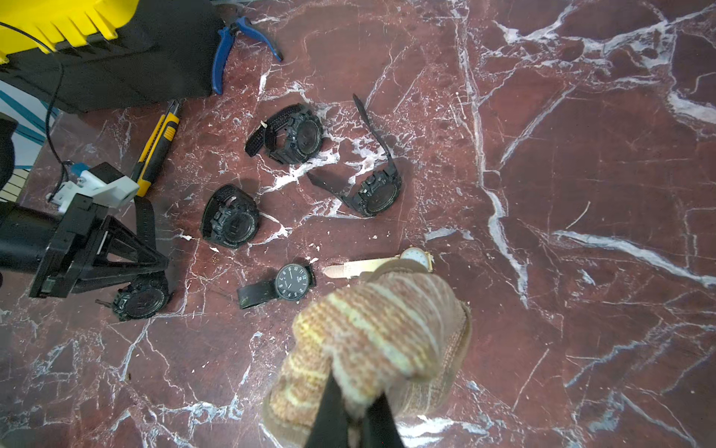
**How far off is the spot at x=612, y=80 from whoever took this picture?**
Close to 0.270m.

**Tell me the distance between the yellow-black utility knife at x=157, y=148 and the flat black watch at x=288, y=284.**
About 0.302m, straight-line.

**Is the gold watch at x=416, y=258 farther from the camera than the yellow-black utility knife at x=157, y=148?**
No

**Camera distance of the flat black watch at x=288, y=284?**
Maybe 0.288m.

